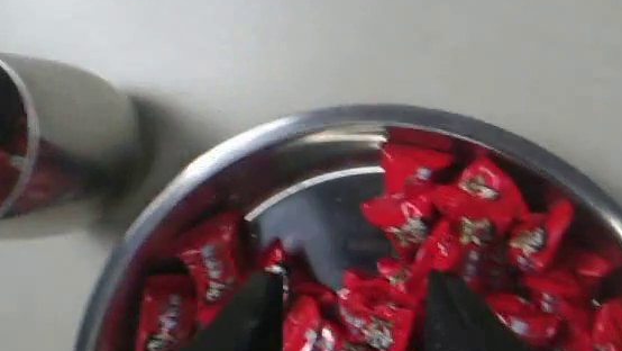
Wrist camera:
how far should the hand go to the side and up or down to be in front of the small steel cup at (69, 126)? 99 mm left and 16 mm up
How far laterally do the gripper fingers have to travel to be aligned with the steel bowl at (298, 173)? 23 mm left
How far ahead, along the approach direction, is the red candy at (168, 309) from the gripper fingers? 93 mm
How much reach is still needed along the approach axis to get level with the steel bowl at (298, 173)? 114 mm
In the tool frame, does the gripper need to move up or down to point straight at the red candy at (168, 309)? down
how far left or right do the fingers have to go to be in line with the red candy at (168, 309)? 76 mm left
